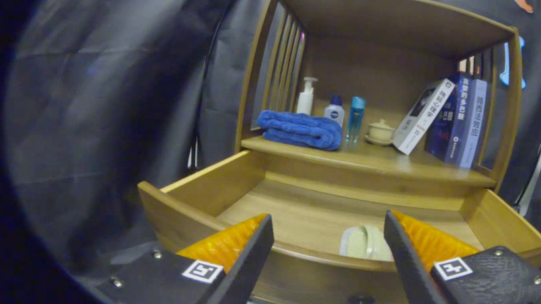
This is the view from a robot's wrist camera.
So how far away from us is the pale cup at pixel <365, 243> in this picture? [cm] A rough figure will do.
27
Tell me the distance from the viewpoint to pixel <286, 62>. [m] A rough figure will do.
0.56
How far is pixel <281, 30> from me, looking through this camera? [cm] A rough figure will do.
47
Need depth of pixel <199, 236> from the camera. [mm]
211
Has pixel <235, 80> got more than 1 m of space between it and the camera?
no
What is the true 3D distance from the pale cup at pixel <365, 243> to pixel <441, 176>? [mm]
204
